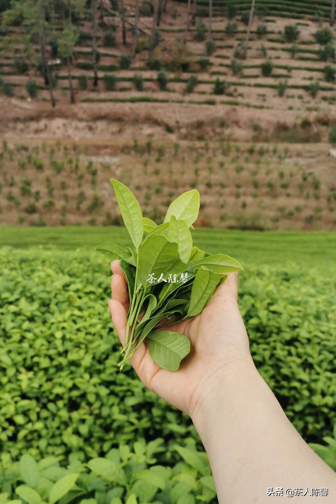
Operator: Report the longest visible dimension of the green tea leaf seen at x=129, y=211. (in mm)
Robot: Roughly 50 mm.
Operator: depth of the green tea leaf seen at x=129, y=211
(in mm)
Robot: Roughly 327 mm.
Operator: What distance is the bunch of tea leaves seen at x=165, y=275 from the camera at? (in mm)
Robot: Roughly 323 mm.
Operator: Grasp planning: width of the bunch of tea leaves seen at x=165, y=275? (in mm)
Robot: Roughly 97 mm.
